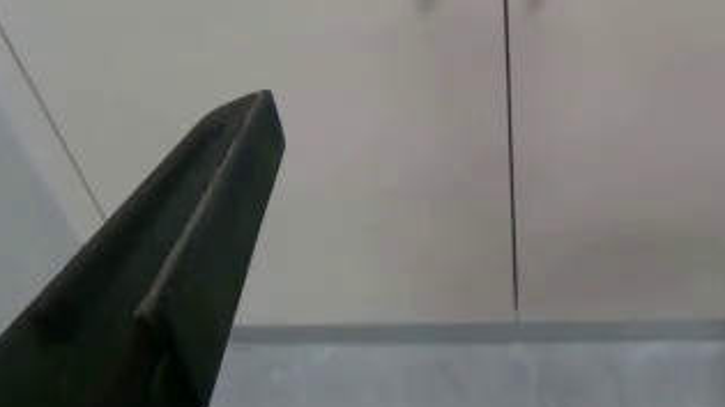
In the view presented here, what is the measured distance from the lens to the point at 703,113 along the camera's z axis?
598 millimetres

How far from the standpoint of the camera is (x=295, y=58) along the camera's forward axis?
623 mm

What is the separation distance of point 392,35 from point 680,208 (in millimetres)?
327

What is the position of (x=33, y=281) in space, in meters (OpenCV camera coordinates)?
(-0.297, 0.070, 0.756)

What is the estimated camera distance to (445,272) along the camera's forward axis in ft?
2.611

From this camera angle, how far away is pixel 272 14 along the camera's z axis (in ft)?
1.954

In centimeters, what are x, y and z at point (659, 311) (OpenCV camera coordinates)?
(33.0, 12.4, 79.9)

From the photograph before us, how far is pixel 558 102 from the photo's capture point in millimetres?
614

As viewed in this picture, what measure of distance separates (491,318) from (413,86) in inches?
13.05

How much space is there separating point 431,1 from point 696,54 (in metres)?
0.218

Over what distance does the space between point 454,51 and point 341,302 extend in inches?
14.06

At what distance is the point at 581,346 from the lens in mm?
924

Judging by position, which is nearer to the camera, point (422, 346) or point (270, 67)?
point (270, 67)

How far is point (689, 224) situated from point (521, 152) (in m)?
0.193

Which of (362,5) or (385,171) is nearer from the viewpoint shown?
(362,5)

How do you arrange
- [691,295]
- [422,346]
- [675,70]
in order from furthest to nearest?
[422,346]
[691,295]
[675,70]

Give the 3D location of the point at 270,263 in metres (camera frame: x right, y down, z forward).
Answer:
(-0.092, 0.061, 0.810)

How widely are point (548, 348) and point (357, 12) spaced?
538 mm

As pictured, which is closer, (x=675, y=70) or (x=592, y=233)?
(x=675, y=70)

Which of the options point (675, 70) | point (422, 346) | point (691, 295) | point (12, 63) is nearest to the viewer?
point (675, 70)

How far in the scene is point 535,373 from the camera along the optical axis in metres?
0.913

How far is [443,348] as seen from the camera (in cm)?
95.9

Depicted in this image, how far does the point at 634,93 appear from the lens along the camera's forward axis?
1.950 ft
